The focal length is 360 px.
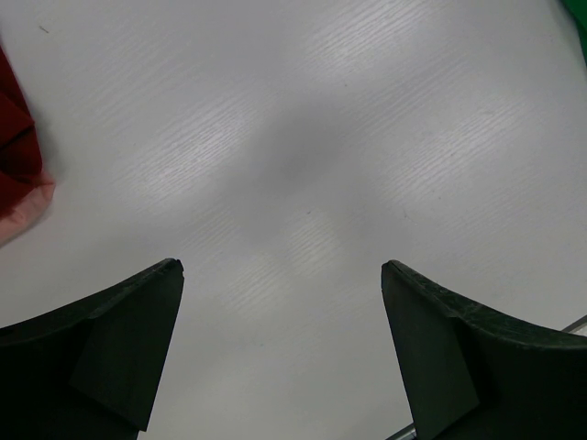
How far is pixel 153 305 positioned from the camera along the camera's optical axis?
119mm

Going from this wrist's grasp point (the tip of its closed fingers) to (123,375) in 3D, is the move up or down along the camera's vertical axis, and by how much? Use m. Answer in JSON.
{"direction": "down", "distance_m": 0.026}

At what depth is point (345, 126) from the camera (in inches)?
10.92

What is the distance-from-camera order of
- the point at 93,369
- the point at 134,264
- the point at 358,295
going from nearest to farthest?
the point at 93,369, the point at 134,264, the point at 358,295

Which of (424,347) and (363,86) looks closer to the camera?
(424,347)

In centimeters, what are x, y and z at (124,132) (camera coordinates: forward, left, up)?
(26.4, 12.7, 6.9)

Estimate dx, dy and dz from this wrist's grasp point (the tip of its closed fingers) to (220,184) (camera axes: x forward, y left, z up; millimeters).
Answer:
(130, 53, 48)

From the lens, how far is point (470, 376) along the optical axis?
75mm

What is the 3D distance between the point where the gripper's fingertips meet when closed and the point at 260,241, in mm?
145

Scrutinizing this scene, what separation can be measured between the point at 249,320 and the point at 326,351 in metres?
0.076

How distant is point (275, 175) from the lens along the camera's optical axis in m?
0.281

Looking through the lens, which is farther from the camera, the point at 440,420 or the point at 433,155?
the point at 433,155

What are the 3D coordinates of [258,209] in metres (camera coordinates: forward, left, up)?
(0.286, 0.030, 0.013)

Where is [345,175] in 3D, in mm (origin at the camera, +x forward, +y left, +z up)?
(286, -39, 40)

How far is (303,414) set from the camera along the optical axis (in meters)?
0.336

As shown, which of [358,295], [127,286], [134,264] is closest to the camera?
[127,286]

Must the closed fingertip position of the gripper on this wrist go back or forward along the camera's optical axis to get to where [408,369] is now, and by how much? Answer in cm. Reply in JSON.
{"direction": "back", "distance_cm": 3.2}

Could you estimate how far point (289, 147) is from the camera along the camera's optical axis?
0.909 ft

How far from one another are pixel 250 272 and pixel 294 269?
1.45 inches

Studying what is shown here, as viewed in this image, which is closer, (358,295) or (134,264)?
(134,264)

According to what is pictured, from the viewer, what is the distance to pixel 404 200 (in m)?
0.296

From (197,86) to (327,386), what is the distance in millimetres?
279

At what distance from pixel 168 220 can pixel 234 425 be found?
0.663ft

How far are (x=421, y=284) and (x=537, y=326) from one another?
1.39 inches

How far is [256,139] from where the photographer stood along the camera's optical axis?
274 mm

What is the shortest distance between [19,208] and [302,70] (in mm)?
223

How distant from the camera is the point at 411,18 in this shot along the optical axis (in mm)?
263
